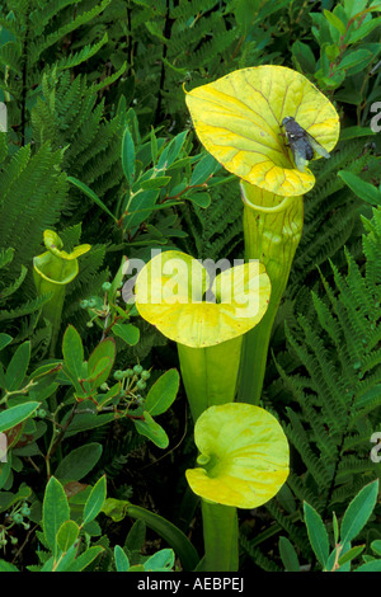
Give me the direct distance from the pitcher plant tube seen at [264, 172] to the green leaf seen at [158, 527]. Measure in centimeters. ~18.6 centimetres
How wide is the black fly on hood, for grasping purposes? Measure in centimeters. ~1.2 centimetres
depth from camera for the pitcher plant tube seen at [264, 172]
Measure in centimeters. ~45.8 centimetres
